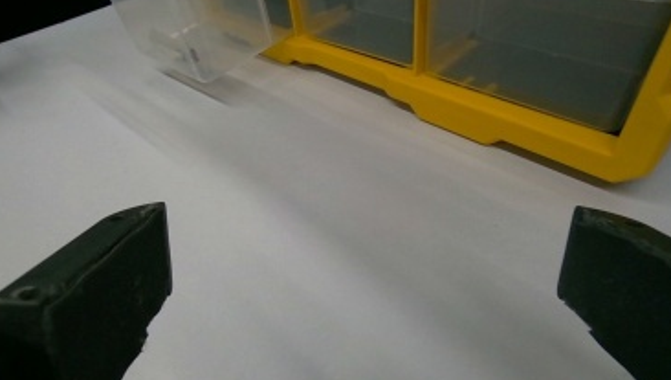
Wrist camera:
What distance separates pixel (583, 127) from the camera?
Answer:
0.203 metres.
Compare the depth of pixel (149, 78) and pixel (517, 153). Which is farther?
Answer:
Pixel (149, 78).
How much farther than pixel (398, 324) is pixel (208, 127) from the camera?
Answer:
0.125 metres.
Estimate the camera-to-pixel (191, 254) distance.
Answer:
0.204 metres.
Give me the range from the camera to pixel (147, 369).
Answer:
0.162 metres.
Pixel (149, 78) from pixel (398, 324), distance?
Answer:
0.325 metres.
